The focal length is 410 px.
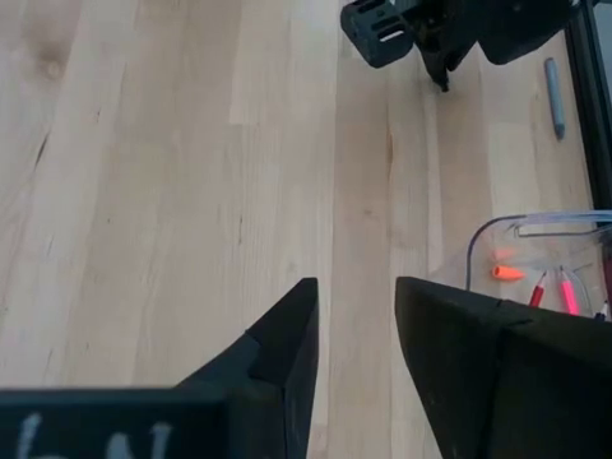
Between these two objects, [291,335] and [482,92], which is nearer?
[291,335]

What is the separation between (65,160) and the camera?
0.344 m

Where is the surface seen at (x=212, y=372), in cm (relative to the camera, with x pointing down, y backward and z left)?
(2.1, -6.1, 1.3)

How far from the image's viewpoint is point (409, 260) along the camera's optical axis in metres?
0.342

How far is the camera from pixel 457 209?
1.174 feet

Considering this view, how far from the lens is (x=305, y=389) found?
3.05 inches

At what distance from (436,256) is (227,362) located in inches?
12.04

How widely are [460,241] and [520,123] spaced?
0.139 meters

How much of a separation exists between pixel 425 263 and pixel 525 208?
0.111m

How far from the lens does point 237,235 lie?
33.8cm

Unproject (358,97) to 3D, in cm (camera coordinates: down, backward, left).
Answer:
(-12.1, -38.2, -4.9)

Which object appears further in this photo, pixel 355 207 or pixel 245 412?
pixel 355 207

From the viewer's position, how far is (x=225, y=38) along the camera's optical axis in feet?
1.274

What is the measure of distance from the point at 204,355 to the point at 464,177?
26.3 cm

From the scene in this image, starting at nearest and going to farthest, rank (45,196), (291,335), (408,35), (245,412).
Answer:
(245,412)
(291,335)
(408,35)
(45,196)

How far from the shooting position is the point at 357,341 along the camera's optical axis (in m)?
0.321

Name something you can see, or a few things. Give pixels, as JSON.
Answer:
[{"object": "clear bin", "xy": [579, 276]}]

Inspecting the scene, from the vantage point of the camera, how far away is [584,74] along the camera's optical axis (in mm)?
394
